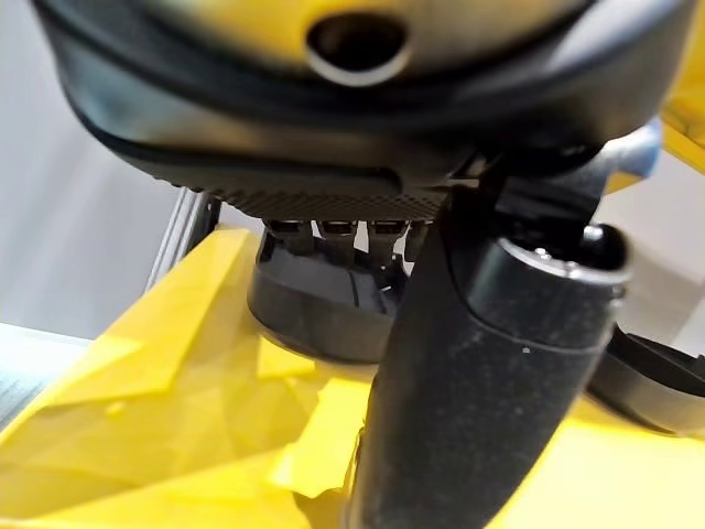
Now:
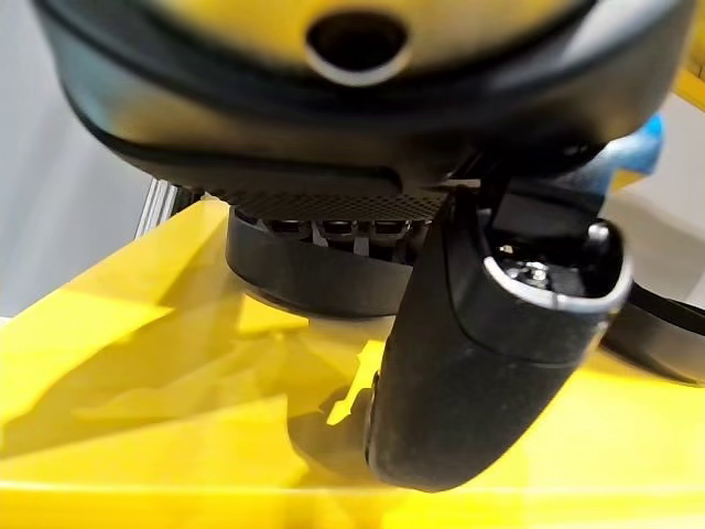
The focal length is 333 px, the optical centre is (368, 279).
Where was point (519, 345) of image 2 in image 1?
on the gripper
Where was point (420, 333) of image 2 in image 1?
on the gripper
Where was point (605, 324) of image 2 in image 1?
on the gripper
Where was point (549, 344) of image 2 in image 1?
on the gripper
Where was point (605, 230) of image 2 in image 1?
on the gripper
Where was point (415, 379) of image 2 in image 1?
on the gripper
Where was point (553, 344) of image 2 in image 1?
on the gripper
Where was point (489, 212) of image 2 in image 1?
on the gripper
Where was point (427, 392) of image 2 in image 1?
on the gripper
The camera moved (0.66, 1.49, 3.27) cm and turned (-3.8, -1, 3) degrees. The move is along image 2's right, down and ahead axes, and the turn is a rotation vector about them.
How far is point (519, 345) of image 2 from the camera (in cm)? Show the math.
Match in image 1: it moves with the camera, so can't triangulate
Estimated depth ≈ 6.2 cm
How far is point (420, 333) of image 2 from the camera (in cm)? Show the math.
Match in image 1: it moves with the camera, so can't triangulate
Estimated depth ≈ 7.4 cm
